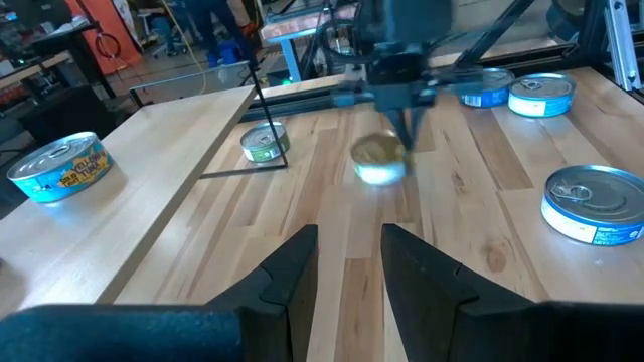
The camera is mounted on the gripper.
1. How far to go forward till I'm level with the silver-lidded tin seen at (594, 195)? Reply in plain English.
The silver-lidded tin seen at (594, 195) is 19.5 cm ahead.
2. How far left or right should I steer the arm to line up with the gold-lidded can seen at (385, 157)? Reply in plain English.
7.1 cm to the right, roughly.
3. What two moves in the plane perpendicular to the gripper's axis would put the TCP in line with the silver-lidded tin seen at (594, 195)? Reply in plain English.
Aligning the claw with the silver-lidded tin seen at (594, 195) in the gripper frame takes 25.2 cm to the right and 6.2 cm down.
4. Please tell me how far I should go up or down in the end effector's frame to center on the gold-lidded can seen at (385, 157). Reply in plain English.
For the arm to point straight at the gold-lidded can seen at (385, 157), its up/down shift in gripper coordinates is 6.1 cm down.
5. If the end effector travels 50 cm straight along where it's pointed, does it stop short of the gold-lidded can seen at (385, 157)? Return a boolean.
false
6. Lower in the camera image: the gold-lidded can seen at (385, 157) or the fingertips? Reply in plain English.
The fingertips are lower in the camera image.
